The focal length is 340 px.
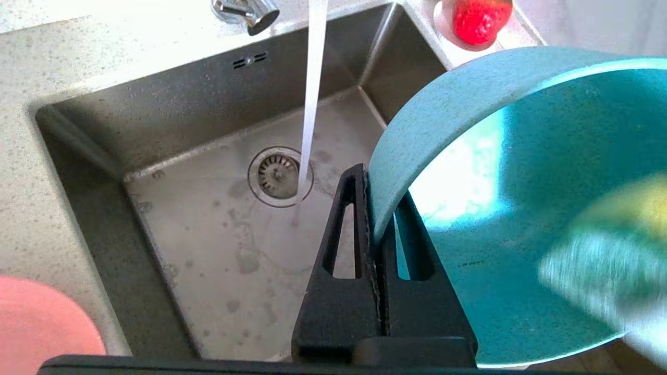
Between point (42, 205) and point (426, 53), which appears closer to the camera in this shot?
point (42, 205)

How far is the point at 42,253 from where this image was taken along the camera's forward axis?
1.008 feet

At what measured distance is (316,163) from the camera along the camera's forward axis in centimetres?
63.5

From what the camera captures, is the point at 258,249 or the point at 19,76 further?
the point at 258,249

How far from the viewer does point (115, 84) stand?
1.287 feet

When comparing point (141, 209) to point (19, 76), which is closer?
point (19, 76)

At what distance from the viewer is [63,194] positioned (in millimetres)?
334

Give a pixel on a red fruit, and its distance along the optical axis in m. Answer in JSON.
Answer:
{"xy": [480, 18], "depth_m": 0.468}

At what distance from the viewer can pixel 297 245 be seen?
579 millimetres

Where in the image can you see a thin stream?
(312, 94)

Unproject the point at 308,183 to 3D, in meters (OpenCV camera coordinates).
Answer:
(-0.047, -0.015, 0.619)

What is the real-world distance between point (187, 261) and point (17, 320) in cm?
25.7

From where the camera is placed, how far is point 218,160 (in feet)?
1.971

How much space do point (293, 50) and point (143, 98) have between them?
220 mm

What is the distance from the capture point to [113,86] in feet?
1.288

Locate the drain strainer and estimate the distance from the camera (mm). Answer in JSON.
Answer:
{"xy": [278, 177], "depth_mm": 612}

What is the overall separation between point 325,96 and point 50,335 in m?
0.549

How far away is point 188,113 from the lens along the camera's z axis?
505mm

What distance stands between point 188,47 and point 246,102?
0.481 ft

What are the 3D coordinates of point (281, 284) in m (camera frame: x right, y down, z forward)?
(-0.087, 0.151, 0.553)

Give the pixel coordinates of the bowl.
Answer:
(495, 271)
